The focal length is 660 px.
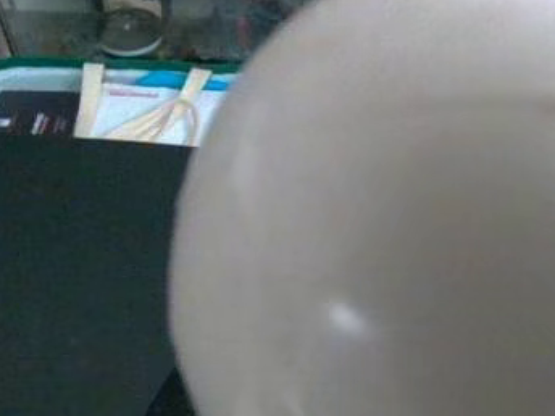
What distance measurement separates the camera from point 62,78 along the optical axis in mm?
844

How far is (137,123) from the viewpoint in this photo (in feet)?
2.64

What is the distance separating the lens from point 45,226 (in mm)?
467

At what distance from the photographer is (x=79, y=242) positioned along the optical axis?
45.7 cm

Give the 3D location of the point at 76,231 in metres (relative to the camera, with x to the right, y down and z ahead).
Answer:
(-0.137, 0.016, 0.464)

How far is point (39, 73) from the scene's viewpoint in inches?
33.29

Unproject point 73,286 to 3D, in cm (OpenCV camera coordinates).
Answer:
(-13.0, 5.1, 43.4)

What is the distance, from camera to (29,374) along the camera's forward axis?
39.3 centimetres

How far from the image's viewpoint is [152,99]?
2.697 feet

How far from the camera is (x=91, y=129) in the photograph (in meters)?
0.80

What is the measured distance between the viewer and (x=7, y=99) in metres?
0.84
